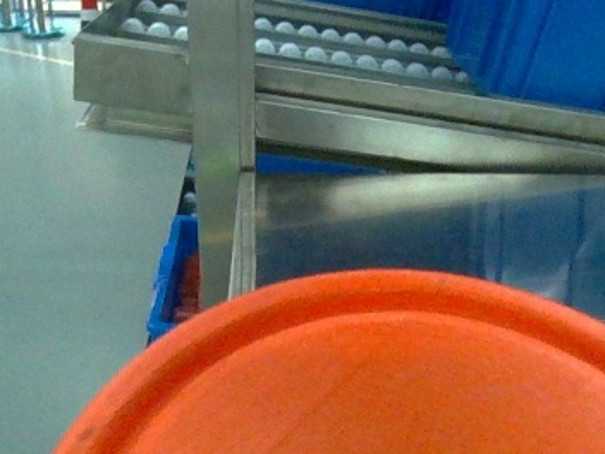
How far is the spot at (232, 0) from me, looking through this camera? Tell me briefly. The spot at (232, 0) is at a depth of 667 millimetres.
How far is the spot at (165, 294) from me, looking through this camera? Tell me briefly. The spot at (165, 294) is at a depth of 1034 millimetres.
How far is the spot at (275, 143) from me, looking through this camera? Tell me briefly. The spot at (275, 143) is at a depth of 762 millimetres.
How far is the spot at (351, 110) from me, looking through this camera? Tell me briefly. The spot at (351, 110) is at a depth of 752 millimetres.
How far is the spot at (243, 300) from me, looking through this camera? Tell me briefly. The spot at (243, 300) is at a depth of 93 millimetres.
